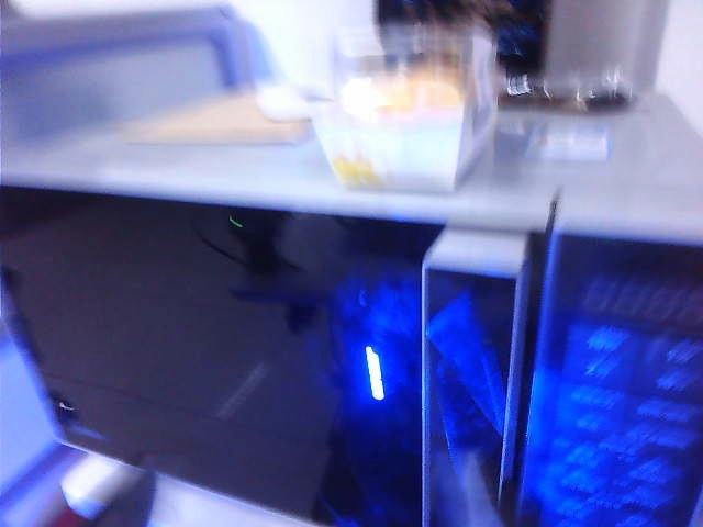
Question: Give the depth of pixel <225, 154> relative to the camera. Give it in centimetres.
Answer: Roughly 31.1 cm.

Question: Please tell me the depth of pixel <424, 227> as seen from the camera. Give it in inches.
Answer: Estimated at 8.5 in.

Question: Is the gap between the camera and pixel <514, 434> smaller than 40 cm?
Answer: Yes

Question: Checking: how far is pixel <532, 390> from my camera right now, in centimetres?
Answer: The camera is 21.6 cm from pixel <532, 390>.

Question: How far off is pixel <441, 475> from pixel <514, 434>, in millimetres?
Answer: They're about 42 mm apart.

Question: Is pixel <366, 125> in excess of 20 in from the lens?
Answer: No

